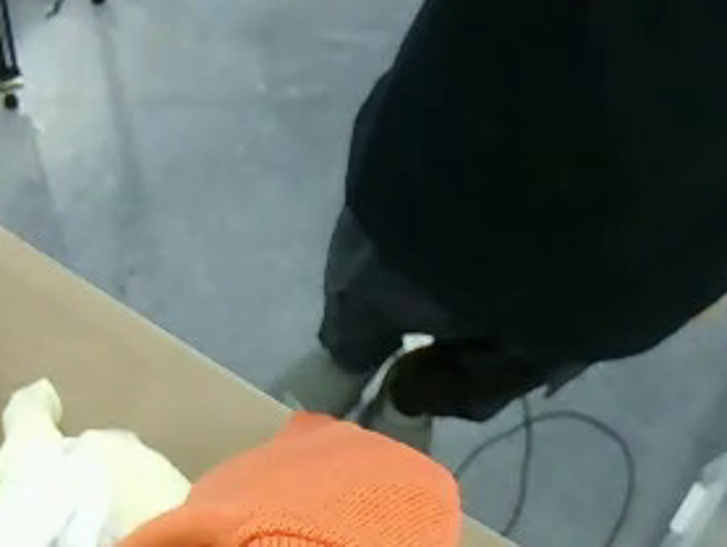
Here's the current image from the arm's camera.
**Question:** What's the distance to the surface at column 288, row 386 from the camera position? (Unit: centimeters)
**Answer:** ~162.3 cm.

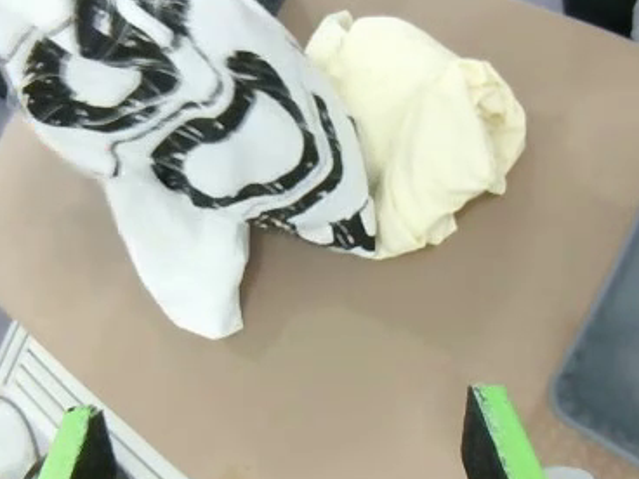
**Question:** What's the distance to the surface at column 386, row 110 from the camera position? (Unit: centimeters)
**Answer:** ~55.3 cm.

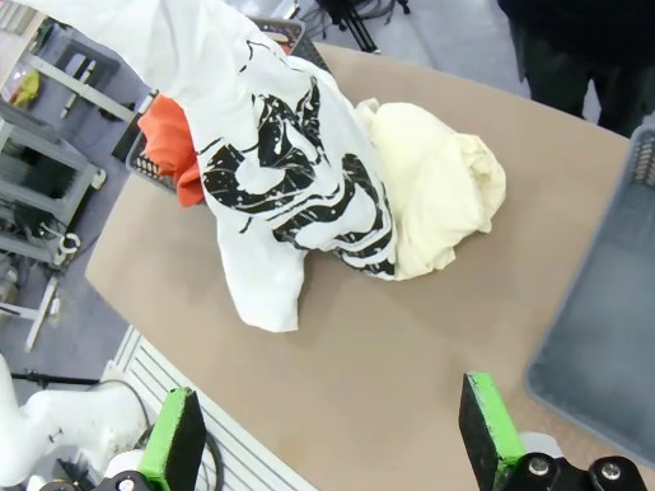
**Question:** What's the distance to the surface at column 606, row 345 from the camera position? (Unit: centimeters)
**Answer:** ~45.1 cm.

